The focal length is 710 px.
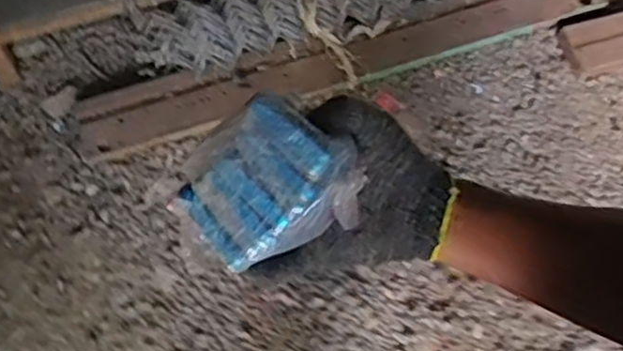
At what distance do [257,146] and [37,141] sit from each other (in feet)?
4.18

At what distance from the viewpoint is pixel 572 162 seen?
5.397 ft

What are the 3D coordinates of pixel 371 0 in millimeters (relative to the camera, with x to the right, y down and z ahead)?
(137, -412, 1668)

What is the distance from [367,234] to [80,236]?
3.760 ft

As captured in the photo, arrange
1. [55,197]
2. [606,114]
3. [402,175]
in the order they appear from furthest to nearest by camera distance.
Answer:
[606,114], [55,197], [402,175]

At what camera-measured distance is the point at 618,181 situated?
1.64 m

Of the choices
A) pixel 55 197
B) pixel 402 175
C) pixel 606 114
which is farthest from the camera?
pixel 606 114

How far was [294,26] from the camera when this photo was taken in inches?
64.33

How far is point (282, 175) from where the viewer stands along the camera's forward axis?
0.46 meters

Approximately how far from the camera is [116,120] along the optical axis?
159.1 cm

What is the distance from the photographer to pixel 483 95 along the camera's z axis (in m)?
1.70

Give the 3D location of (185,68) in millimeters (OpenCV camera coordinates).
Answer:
(-292, -248, 1606)

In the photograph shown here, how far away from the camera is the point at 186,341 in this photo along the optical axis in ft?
4.75

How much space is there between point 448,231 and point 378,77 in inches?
46.79

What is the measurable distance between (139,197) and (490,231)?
1162mm

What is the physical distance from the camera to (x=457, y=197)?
51.4 centimetres

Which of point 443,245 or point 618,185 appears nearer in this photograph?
point 443,245

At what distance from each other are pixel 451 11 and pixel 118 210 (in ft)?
2.96

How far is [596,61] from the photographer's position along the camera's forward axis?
1728mm

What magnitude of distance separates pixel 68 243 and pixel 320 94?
65.4 cm

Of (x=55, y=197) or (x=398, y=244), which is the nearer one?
(x=398, y=244)

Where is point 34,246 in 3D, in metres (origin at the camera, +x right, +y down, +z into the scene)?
(-0.603, 0.155, 1.500)

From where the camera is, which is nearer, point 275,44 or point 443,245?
point 443,245
